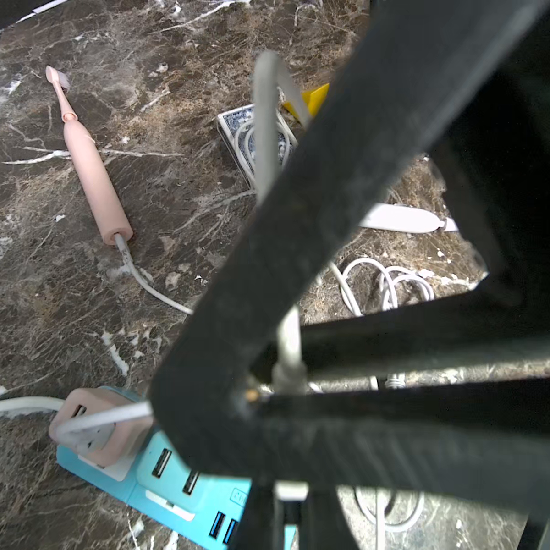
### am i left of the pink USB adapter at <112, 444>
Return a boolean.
False

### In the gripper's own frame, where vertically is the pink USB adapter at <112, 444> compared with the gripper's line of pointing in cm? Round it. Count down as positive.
+6

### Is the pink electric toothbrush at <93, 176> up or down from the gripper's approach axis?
up

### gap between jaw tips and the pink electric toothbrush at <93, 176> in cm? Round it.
29

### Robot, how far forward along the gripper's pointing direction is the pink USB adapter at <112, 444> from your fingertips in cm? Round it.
4

